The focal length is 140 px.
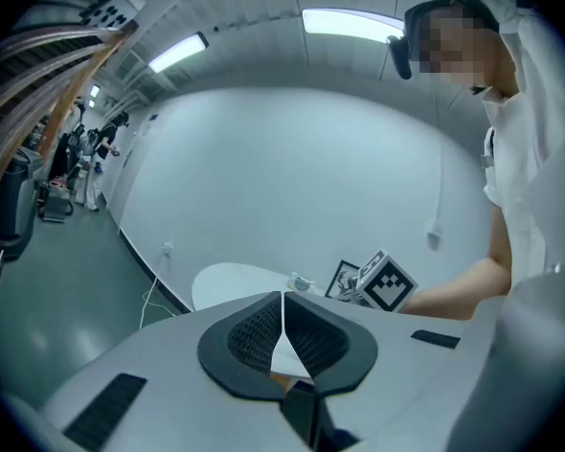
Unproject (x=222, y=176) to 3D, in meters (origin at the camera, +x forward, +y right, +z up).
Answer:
(1.003, -0.448, 0.369)

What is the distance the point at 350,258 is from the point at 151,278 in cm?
168.5

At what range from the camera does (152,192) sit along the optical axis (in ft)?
3.914

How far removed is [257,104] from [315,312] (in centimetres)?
149.6

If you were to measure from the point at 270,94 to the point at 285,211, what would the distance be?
111.9 cm

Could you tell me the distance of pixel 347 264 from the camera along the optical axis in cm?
66.3

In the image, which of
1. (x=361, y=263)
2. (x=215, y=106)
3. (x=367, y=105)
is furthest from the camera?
(x=215, y=106)

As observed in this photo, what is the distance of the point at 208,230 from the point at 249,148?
67.3 cm

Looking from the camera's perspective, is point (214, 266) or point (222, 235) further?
point (222, 235)

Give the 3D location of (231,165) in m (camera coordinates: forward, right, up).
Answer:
(0.999, -0.384, 0.456)

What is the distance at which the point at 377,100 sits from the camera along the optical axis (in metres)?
0.818

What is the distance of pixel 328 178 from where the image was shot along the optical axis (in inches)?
33.00

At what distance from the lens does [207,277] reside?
0.405 metres

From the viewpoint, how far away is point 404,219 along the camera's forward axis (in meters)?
0.717

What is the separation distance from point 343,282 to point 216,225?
86.3 cm

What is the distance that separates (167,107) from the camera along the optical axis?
144.8 centimetres

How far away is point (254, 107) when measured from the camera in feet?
3.405

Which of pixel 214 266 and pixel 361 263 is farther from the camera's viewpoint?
pixel 361 263

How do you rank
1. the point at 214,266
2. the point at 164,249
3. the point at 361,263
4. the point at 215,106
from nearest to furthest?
the point at 214,266 < the point at 361,263 < the point at 164,249 < the point at 215,106

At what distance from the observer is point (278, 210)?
34.79 inches

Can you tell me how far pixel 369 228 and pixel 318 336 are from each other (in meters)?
0.838

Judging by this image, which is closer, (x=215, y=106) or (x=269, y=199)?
(x=269, y=199)

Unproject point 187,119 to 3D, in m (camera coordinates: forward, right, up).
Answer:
(1.239, -1.091, 1.220)
